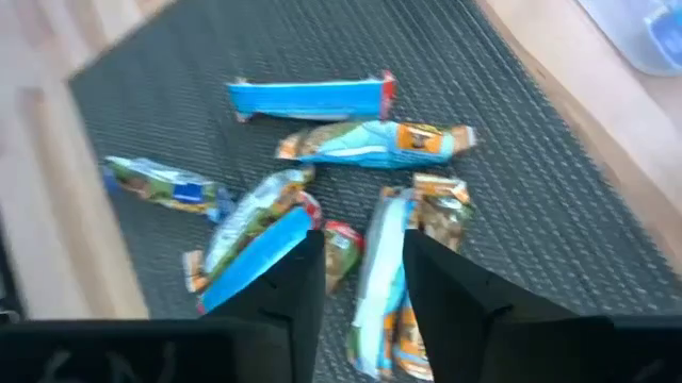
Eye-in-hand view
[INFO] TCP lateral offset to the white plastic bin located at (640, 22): 18 centimeters right
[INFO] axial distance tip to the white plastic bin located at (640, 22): 14 centimeters
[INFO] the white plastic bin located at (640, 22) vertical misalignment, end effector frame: 8 centimeters up
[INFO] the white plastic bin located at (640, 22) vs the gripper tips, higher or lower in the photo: higher
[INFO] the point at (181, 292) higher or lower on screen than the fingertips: lower
